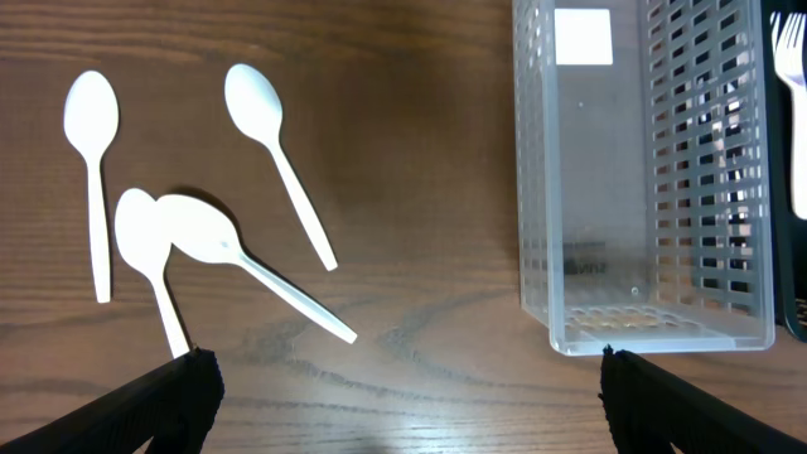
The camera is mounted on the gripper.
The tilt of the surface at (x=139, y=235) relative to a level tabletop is 2°.
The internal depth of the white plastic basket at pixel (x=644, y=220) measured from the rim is 90 millimetres.
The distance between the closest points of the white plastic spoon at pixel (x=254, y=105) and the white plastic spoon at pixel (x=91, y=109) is 78 millimetres.
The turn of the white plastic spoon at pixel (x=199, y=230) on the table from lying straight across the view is 42°.
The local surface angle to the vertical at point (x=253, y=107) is 89°.
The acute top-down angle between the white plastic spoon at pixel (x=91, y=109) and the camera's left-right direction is 89°.
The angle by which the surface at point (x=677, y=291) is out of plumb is 1°.
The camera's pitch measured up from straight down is 4°.
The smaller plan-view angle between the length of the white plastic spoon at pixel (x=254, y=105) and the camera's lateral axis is 59°.
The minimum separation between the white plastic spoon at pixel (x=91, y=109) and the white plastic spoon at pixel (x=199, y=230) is 35 millimetres.
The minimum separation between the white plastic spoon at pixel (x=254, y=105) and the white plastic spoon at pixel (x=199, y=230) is 22 millimetres.
